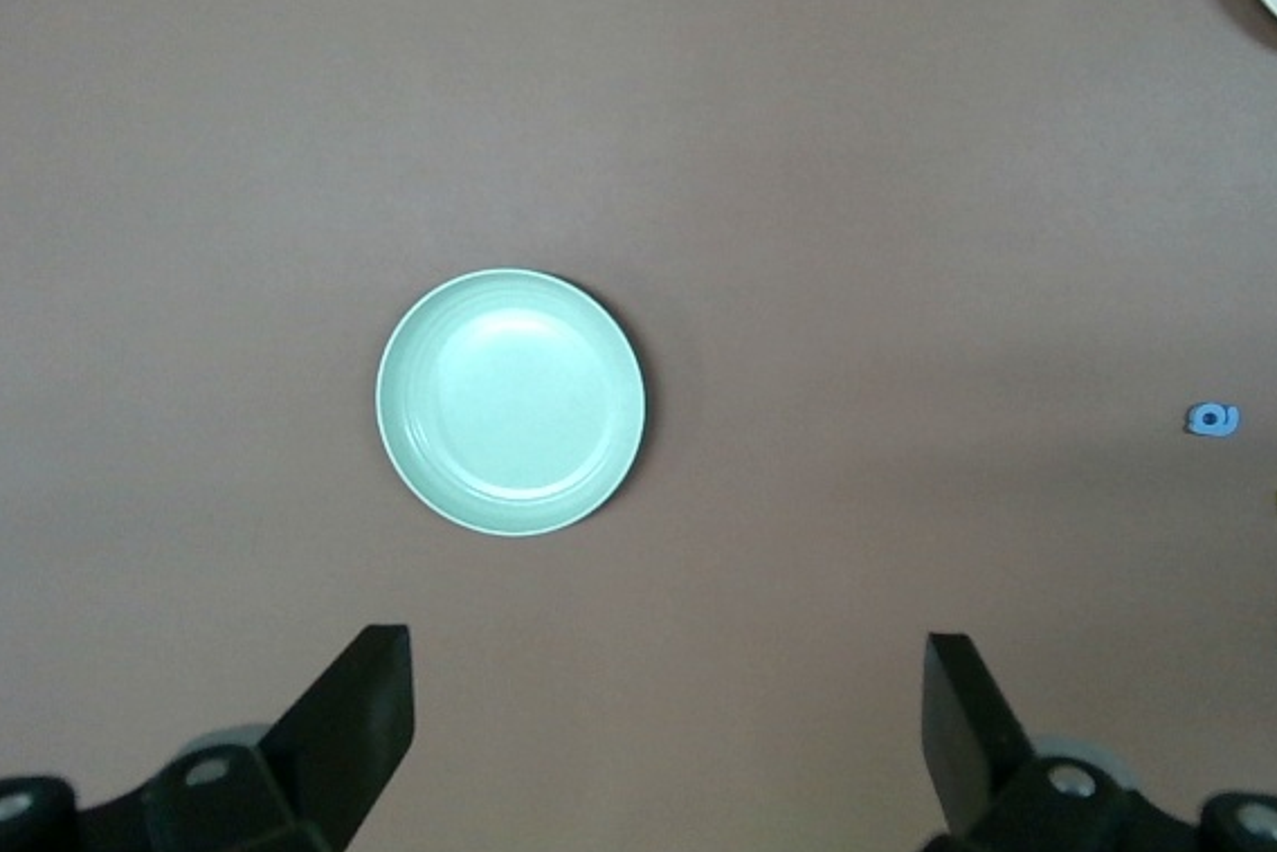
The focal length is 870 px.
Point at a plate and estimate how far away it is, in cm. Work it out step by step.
Pixel: (509, 381)
Edge pixels: (376, 402), (644, 402)
Size in the image = 644 - 376 = 268 px
Actual size: about 19.9 cm
Distance = focal length * actual size / size in the image = 870 * 19.9 / 268 = 64.6 cm
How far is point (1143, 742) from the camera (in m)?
0.685
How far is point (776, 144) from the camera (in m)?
0.643
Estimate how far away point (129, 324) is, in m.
0.666
